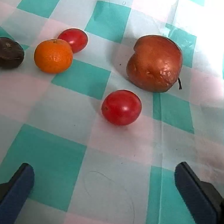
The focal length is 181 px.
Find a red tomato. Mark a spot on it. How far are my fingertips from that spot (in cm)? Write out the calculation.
Where the fingertips would meet: pixel (104, 164), depth ≈ 13.1 cm
Red tomato: pixel (121, 107), depth ≈ 14.7 cm
Ahead = object depth - fingertip depth = 14.7 - 13.1 = 1.6 cm
Right of the fingertips ≈ 1.3 cm
Down from the fingertips ≈ -4.2 cm
Distance = √(ahead² + right² + down²) = √(1.6² + 1.3² + (-4.2)²) = 4.7 cm
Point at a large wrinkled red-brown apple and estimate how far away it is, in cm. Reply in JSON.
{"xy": [154, 63], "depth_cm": 18.1}
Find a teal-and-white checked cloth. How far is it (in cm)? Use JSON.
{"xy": [47, 151], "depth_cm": 13.0}
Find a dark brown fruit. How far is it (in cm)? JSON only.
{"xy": [6, 52], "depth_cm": 16.0}
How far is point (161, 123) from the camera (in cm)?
18.5
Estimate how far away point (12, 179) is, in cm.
8.5
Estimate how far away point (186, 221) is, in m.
0.12
